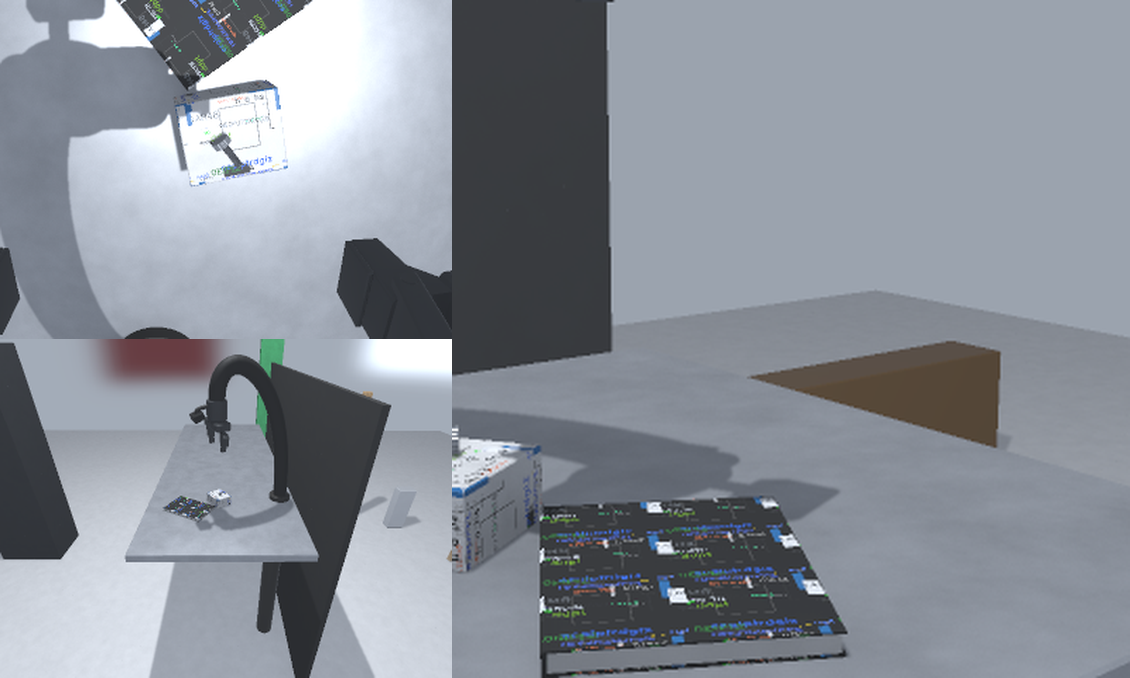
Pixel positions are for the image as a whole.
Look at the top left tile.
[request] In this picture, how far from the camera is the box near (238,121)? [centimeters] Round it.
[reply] 34 centimeters
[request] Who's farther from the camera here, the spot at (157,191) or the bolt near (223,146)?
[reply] The spot at (157,191)
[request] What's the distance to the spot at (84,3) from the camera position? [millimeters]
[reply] 325 millimeters
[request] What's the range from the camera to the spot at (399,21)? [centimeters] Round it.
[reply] 37 centimeters
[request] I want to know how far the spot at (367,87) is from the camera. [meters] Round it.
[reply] 0.38 meters
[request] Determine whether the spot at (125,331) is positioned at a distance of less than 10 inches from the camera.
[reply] No
